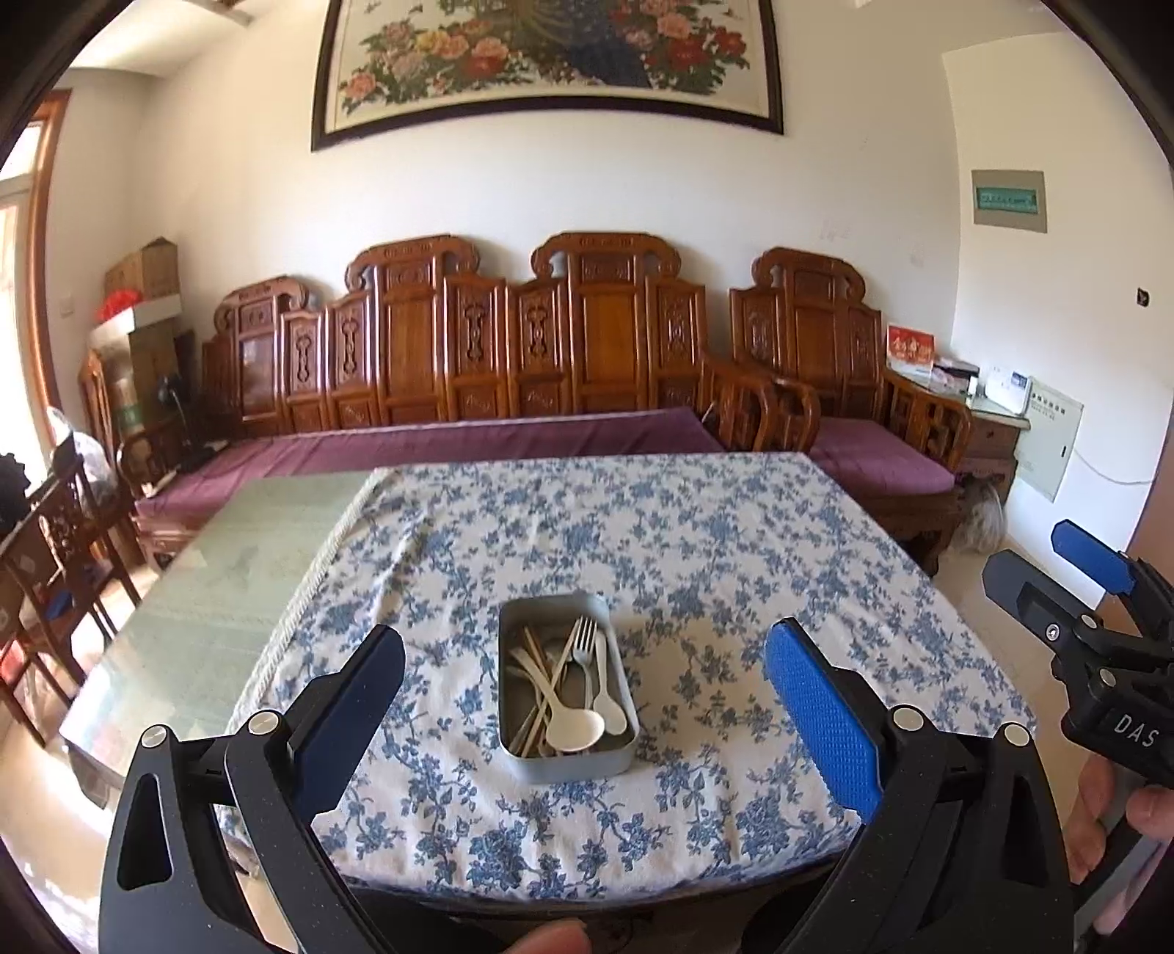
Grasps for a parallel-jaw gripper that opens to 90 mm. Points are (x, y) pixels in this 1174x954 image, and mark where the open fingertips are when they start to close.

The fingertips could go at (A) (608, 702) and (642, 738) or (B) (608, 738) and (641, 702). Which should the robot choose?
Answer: B

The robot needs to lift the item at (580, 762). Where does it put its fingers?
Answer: [[600, 749], [622, 783]]

